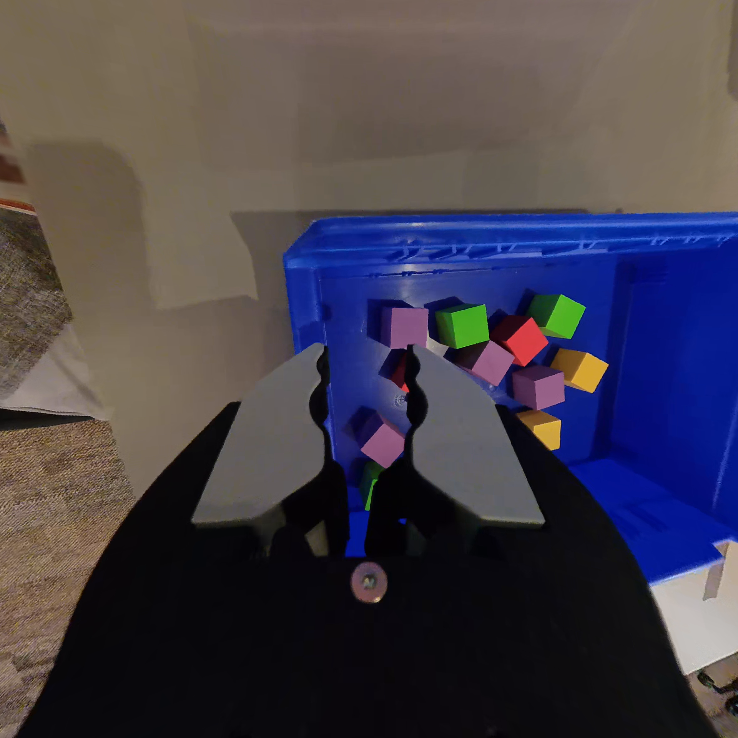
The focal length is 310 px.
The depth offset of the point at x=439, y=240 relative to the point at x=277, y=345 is -8.7cm.
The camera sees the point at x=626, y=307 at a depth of 26.3cm.
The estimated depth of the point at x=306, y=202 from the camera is 19.2cm.
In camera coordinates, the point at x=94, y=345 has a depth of 18.4cm.
